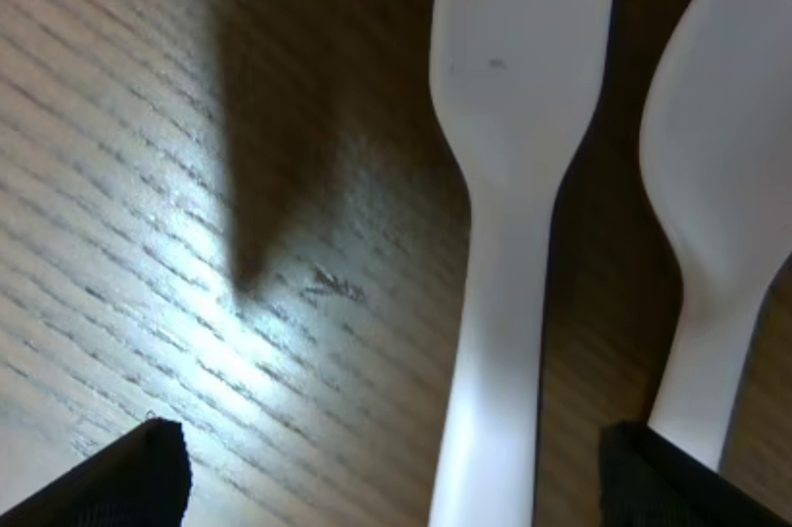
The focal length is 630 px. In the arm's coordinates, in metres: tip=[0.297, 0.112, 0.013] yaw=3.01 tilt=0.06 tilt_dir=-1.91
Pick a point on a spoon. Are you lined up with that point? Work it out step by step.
Spoon: at (767, 78)
Where the gripper would land: (377, 355)
Error right in the picture: about 0.060 m
Error up in the picture: about 0.053 m
Picture right, in the arm's axes = (cos(yaw), sin(yaw)) = (cos(3.01), sin(3.01)) = (-0.991, 0.131)
Picture up, in the arm's axes = (-sin(yaw), cos(yaw)) = (-0.131, -0.991)
Move = error right * picture right + error up * picture up = 0.060 * (-0.991, 0.131) + 0.053 * (-0.131, -0.991) = (-0.066, -0.045) m
Target = tip + move = (0.297, 0.112) + (-0.066, -0.045) = (0.231, 0.067) m
Distance to move = sqrt((-0.066)^2 + (-0.045)^2) = 0.080 m
Lined up (within 0.02 m)? 0.080 >= 0.02, so no
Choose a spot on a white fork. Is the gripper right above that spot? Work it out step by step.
White fork: at (522, 8)
Where the gripper would land: (377, 355)
Error right in the picture: about 0.021 m
Error up in the picture: about 0.062 m
Picture right, in the arm's axes = (cos(yaw), sin(yaw)) = (cos(3.01), sin(3.01)) = (-0.991, 0.131)
Picture up, in the arm's axes = (-sin(yaw), cos(yaw)) = (-0.131, -0.991)
Move = error right * picture right + error up * picture up = 0.021 * (-0.991, 0.131) + 0.062 * (-0.131, -0.991) = (-0.029, -0.059) m
Target = tip + move = (0.297, 0.112) + (-0.029, -0.059) = (0.268, 0.053) m
Distance to move = sqrt((-0.029)^2 + (-0.059)^2) = 0.066 m
Lined up (within 0.02 m)? 0.066 >= 0.02, so no
